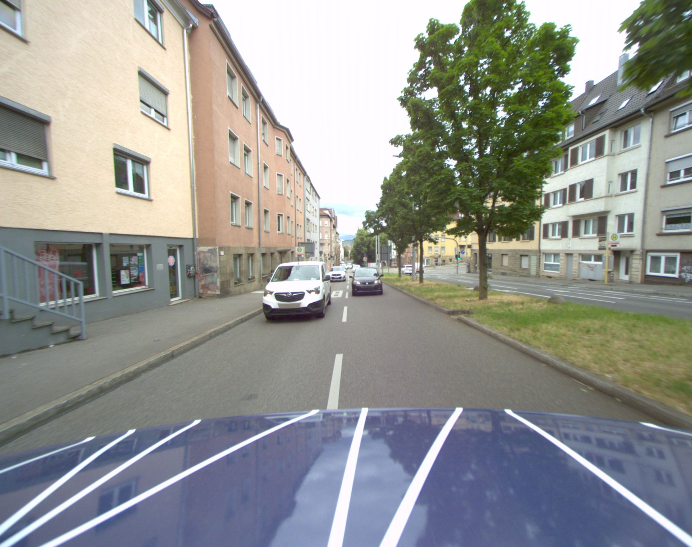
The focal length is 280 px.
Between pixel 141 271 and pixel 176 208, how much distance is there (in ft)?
8.92

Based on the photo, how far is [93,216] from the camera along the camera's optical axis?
25.8 feet

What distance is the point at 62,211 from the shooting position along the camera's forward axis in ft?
23.3

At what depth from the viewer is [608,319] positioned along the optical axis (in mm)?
6524

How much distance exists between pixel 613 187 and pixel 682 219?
4315 mm

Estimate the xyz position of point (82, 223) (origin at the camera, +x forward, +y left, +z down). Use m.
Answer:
(7.58, 6.66, -1.28)

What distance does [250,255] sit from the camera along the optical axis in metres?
16.5

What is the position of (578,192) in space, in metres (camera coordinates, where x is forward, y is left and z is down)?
(21.48, -19.11, -6.63)

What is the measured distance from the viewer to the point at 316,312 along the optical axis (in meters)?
8.12

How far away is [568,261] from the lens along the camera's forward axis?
23.6 m

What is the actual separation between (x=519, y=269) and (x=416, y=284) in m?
19.1

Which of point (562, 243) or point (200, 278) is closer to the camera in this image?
point (200, 278)

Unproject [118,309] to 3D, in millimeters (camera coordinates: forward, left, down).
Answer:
(8675, 6597, 1046)

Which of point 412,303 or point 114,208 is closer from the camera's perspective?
point 114,208

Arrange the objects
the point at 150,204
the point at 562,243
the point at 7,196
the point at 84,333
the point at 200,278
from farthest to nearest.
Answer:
1. the point at 562,243
2. the point at 200,278
3. the point at 150,204
4. the point at 84,333
5. the point at 7,196

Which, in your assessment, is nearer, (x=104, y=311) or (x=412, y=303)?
(x=104, y=311)

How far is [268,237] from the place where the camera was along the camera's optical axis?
1987 centimetres

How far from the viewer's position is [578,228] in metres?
22.2

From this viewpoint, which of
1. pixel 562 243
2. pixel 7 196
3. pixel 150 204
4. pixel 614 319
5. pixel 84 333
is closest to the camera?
pixel 7 196

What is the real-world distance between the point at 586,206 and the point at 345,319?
23.6 m

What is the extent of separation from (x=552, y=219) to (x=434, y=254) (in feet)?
168

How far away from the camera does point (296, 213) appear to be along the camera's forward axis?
2930 centimetres

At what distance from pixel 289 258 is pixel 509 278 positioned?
2178 centimetres
